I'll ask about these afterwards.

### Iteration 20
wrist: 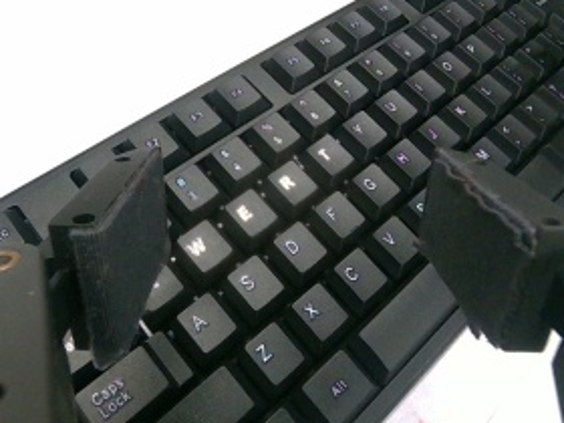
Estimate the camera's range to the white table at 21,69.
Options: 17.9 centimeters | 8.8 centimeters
17.9 centimeters

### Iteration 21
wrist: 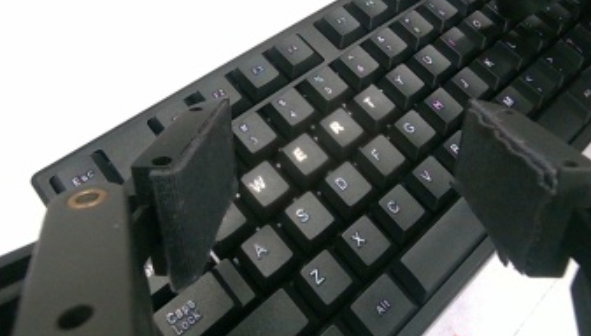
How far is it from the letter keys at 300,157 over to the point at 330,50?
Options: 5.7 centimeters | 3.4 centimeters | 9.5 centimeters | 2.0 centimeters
5.7 centimeters
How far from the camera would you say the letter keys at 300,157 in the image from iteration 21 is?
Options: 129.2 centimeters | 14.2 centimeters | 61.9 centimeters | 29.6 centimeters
14.2 centimeters

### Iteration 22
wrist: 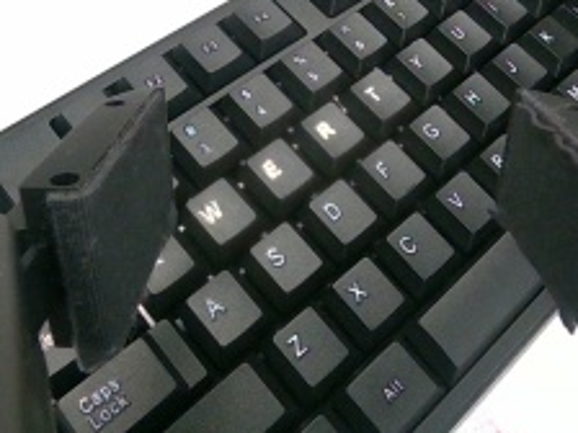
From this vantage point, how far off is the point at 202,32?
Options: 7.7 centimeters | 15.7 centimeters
15.7 centimeters
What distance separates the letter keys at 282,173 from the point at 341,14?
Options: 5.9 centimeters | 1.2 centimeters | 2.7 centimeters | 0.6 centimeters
5.9 centimeters
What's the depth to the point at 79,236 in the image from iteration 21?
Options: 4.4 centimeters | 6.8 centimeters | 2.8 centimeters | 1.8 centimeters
6.8 centimeters
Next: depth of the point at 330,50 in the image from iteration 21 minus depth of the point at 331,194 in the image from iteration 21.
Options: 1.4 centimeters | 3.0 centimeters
3.0 centimeters
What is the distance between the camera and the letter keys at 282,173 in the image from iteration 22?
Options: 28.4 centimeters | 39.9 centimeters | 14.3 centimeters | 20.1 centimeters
14.3 centimeters
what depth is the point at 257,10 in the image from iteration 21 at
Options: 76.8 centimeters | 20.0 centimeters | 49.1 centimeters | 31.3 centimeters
20.0 centimeters
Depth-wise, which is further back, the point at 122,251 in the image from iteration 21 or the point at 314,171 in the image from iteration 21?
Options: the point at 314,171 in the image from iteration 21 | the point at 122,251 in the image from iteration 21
the point at 314,171 in the image from iteration 21
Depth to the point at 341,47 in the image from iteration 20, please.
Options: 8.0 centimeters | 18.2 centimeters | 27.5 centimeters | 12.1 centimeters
18.2 centimeters
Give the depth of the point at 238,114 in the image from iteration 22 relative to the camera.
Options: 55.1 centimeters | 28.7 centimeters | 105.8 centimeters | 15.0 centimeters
15.0 centimeters
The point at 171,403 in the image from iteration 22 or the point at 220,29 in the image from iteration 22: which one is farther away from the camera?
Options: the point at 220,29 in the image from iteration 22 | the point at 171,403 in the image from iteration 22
the point at 220,29 in the image from iteration 22
